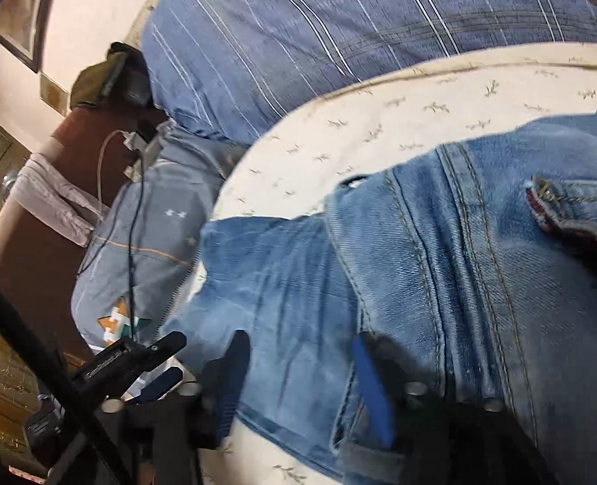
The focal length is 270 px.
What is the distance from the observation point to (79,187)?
0.59 m

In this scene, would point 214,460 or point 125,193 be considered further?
point 125,193

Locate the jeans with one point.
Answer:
[448,273]

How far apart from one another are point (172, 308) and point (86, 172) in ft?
1.84

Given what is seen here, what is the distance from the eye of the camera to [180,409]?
0.211 ft

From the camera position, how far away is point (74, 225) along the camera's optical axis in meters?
0.58

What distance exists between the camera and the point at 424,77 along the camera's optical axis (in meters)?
0.23

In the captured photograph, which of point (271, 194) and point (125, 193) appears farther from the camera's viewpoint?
point (125, 193)

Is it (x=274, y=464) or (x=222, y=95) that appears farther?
(x=222, y=95)

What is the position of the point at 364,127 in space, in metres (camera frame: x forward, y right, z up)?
(0.261, 0.069, 0.121)

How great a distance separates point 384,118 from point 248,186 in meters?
0.20

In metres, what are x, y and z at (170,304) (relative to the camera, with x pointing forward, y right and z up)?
(0.402, -0.210, -0.099)

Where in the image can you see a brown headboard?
(47, 238)

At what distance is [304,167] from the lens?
0.992ft

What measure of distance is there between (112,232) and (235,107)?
331mm

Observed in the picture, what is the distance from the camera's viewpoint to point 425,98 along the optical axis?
0.22 metres

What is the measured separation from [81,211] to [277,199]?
0.66 m

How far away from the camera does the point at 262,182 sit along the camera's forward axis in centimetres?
34.8

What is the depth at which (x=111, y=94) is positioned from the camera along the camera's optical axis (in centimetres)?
61.0
